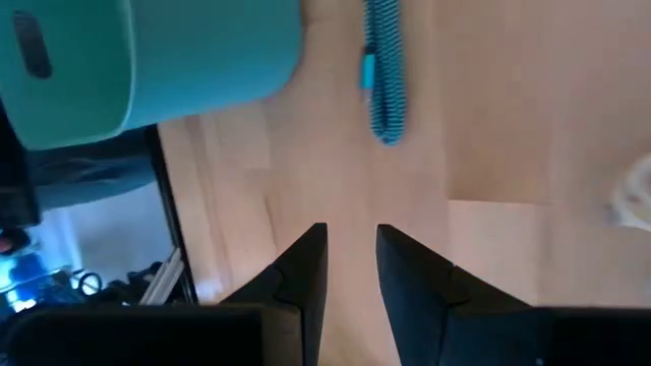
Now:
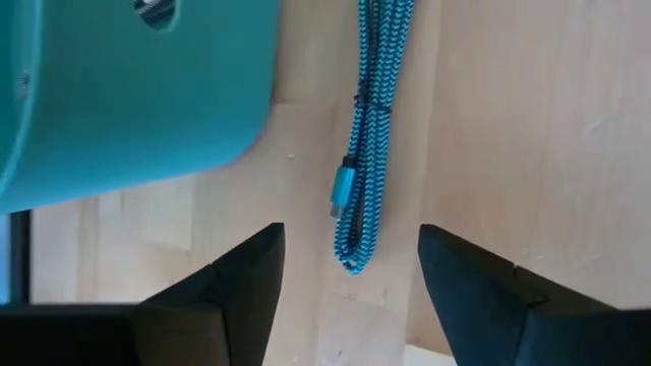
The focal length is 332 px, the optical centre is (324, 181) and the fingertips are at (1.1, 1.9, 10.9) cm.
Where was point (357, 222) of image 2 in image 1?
[385, 100]
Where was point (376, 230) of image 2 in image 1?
[402, 103]
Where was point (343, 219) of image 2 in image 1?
[373, 101]
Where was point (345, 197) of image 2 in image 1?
[370, 80]
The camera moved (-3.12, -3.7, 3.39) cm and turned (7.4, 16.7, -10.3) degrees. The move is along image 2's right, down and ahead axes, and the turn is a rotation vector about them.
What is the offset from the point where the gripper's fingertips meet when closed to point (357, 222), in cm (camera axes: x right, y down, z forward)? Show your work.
Match in image 1: (385, 100)
Lens distortion: small
Without the rotation = (385, 100) rotated by (-7.4, -16.7, 10.3) degrees = (297, 148)
Shift in y = 148 − 222 = -74 px
Pixels from centre = 148 − 181 = -33 px
Depth = (focal length × move down − pixels from centre × move ahead) ÷ shift = (332 × (-3.7) − (-33) × 3.39) ÷ (-74) = (-1228.4 − (-111.87)) ÷ (-74) = -1116.53 ÷ (-74) = 15.1 cm
Right of the camera = (x − centre x) × depth ÷ focal length = (357 − 324) × 15.1 ÷ 332 = 1.5 cm
Down from the camera = (y − centre y) × depth ÷ focal length = (222 − 181) × 15.1 ÷ 332 = 1.9 cm
From the fingertips = (right, down, depth) − fingertips = (1.5, 1.9, 15.1) − (1.1, 1.9, 10.9) = (0.4, 0.0, 4.2) cm
Would closing now pinch that exact spot? no
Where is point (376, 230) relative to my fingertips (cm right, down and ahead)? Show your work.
Match in image 1: (402, 103)
Lens distortion: small
Without the rotation = (402, 103) rotated by (-7.4, -16.7, 10.3) degrees = (312, 155)
Shift in y = 155 − 230 = -75 px
Pixels from centre = 155 − 181 = -26 px
Depth = (focal length × move down − pixels from centre × move ahead) ÷ shift = (332 × (-3.7) − (-26) × 3.39) ÷ (-75) = (-1228.4 − (-88.14)) ÷ (-75) = -1140.26 ÷ (-75) = 15.2 cm
Right of the camera = (x − centre x) × depth ÷ focal length = (376 − 324) × 15.2 ÷ 332 = 2.4 cm
Down from the camera = (y − centre y) × depth ÷ focal length = (230 − 181) × 15.2 ÷ 332 = 2.2 cm
From the fingertips = (right, down, depth) − fingertips = (2.4, 2.2, 15.2) − (1.1, 1.9, 10.9) = (1.3, 0.3, 4.3) cm
Would closing now pinch that exact spot? no
